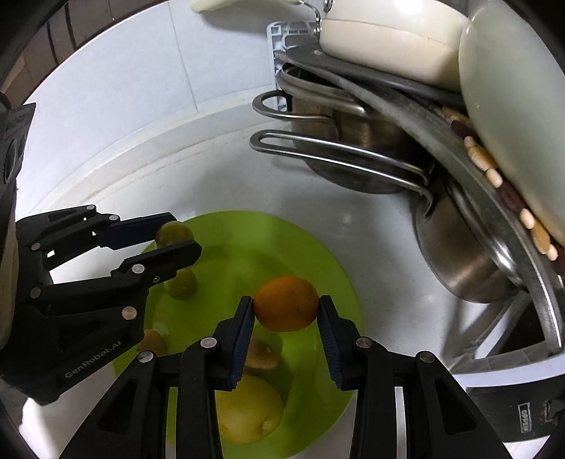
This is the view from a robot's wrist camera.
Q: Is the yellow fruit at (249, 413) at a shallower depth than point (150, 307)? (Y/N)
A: Y
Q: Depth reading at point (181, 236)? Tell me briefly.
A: The depth is 0.130 m.
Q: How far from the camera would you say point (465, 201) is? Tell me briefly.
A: 0.114 m or so.
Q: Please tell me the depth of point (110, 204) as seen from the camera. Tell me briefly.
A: Maybe 0.252 m.
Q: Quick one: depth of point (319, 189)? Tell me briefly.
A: I'd estimate 0.235 m.
